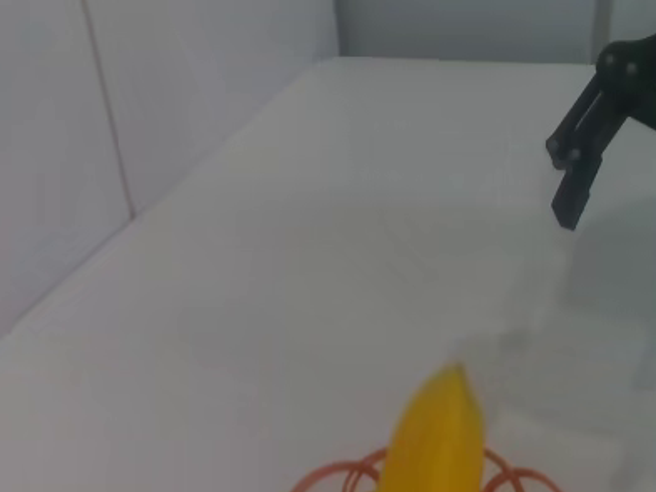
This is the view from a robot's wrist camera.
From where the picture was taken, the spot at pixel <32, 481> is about 48.9 cm away.
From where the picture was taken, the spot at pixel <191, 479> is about 47.7 cm away.
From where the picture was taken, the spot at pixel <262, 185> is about 76.1 cm away.
